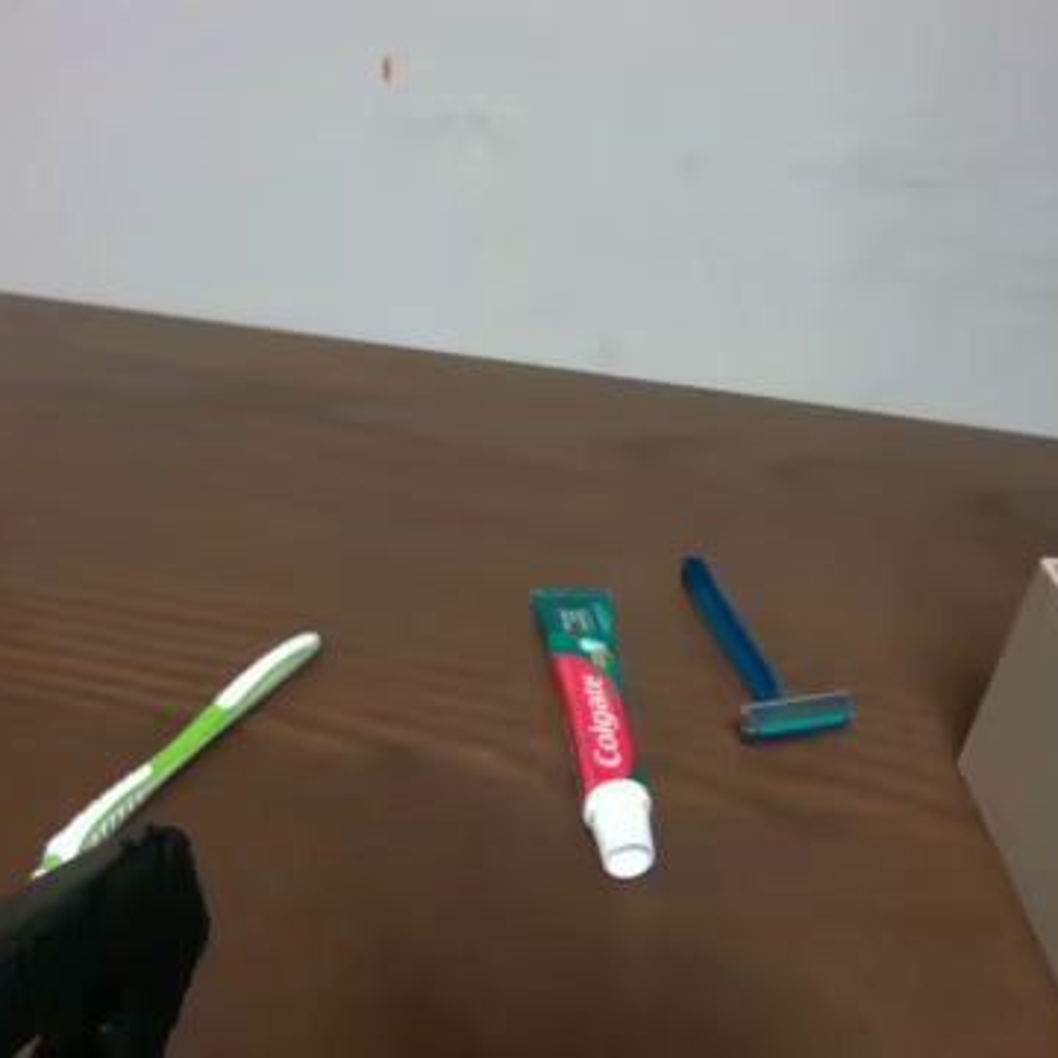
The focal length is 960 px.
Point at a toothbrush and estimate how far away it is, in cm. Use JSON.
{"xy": [280, 662], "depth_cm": 34.9}
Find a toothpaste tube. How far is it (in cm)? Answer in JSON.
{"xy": [568, 606], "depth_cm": 39.3}
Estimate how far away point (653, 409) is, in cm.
58.6
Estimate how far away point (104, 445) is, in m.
0.484
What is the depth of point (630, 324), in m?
0.604
